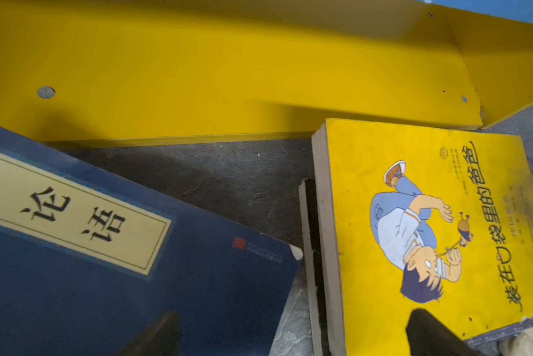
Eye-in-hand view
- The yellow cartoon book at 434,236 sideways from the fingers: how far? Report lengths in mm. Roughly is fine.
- 107 mm right
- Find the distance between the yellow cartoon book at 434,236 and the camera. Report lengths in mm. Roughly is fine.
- around 170 mm
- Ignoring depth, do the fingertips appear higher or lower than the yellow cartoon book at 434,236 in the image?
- lower
